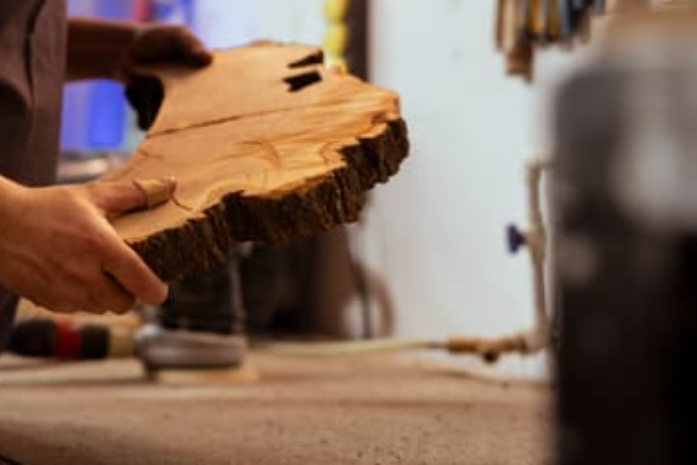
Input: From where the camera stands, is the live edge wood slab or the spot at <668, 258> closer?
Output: the spot at <668, 258>
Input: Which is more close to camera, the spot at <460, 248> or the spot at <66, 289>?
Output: the spot at <66, 289>
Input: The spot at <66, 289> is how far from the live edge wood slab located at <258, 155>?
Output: around 0.23 metres
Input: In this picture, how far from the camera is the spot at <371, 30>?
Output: around 2.80 metres
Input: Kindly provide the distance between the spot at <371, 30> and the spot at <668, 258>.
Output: around 1.98 metres
